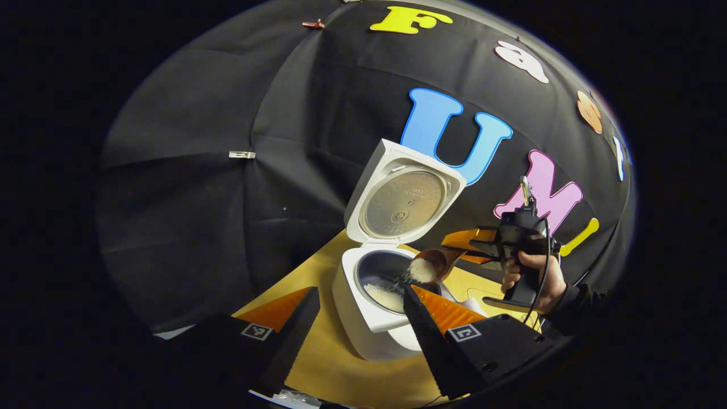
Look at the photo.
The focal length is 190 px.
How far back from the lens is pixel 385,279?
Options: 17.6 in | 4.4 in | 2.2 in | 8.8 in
17.6 in
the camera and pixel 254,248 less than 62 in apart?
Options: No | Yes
Yes
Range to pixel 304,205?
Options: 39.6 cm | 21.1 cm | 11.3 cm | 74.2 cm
74.2 cm
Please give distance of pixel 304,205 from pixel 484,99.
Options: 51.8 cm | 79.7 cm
79.7 cm
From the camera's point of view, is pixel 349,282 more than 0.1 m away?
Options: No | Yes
Yes
